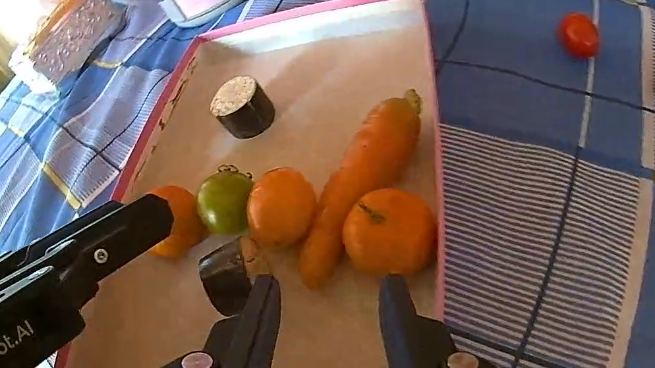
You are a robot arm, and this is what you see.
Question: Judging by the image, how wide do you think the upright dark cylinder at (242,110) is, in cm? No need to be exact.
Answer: 3 cm

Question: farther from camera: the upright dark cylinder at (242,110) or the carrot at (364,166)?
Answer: The upright dark cylinder

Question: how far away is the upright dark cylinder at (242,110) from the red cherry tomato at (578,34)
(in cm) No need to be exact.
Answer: 21 cm

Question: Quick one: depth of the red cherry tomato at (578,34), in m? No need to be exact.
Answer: 0.20 m

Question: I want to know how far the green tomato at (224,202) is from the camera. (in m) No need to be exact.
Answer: 0.20 m

